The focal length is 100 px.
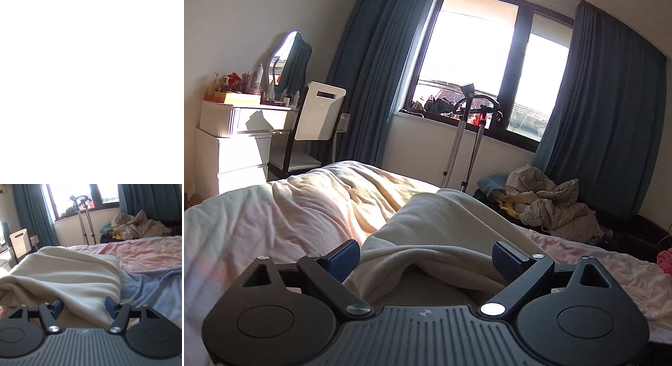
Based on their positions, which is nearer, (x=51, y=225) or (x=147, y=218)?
(x=147, y=218)

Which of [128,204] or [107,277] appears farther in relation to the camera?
[128,204]

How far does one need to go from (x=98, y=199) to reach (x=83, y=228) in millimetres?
660

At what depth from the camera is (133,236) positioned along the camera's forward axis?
39.38 inches

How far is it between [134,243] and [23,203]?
6.683 feet

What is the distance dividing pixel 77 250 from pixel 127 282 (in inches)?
12.24

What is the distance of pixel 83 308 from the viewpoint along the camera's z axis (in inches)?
4.98

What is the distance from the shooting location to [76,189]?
4.447 ft

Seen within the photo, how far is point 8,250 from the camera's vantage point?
39.14 inches

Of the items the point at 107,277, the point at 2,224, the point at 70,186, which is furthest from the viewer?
the point at 70,186

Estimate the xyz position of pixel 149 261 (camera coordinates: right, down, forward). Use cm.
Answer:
(21.7, -5.0, 34.3)

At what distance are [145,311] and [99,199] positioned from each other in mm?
1821

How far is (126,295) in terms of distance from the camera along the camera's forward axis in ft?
0.777

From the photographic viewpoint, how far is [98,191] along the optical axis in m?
1.301

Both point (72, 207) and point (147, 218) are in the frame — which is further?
point (72, 207)

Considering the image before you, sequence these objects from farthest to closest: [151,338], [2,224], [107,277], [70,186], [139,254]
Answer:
[70,186], [2,224], [139,254], [107,277], [151,338]

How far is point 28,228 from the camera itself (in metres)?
1.573

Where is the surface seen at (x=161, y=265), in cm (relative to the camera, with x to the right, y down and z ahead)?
(25.3, -3.3, 31.0)

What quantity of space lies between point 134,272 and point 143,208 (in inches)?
58.08

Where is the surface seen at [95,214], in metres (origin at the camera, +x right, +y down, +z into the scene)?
(0.074, -0.945, 1.440)

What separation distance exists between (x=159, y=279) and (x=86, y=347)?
290mm

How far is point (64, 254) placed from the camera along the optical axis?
0.850ft

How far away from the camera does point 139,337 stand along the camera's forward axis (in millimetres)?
47
